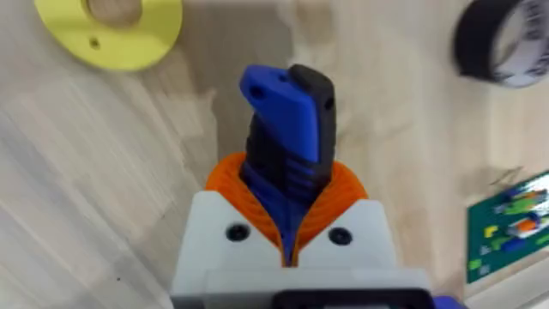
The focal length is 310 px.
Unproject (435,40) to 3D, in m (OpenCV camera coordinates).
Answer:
(0.153, -0.107, 0.306)

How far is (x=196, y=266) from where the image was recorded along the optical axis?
11.8cm

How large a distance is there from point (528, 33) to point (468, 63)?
0.175ft

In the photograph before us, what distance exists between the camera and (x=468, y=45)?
292mm

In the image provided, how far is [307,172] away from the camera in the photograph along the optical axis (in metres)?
0.161

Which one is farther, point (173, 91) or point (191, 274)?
point (173, 91)

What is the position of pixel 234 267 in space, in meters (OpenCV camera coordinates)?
(-0.016, 0.044, 0.117)

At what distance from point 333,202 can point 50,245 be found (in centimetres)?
26.8

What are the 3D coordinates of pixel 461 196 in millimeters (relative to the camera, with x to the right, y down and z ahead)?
(240, 61, 412)

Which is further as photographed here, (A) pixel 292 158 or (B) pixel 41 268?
(B) pixel 41 268

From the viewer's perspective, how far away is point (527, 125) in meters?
0.394

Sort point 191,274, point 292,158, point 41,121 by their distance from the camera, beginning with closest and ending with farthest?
point 191,274
point 292,158
point 41,121

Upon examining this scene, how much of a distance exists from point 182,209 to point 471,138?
0.338 meters

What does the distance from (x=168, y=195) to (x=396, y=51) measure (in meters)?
0.254

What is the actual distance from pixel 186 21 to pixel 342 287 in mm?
215

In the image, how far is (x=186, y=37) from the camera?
9.50 inches

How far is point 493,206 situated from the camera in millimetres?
437

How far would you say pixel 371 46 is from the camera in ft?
0.948

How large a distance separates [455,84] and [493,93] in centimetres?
5.9

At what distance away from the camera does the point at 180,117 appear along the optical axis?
264mm

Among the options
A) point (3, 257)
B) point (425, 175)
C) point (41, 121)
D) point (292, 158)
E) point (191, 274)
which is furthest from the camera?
point (425, 175)

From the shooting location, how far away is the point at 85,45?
0.693 feet

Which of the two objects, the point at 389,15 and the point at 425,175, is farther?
the point at 425,175
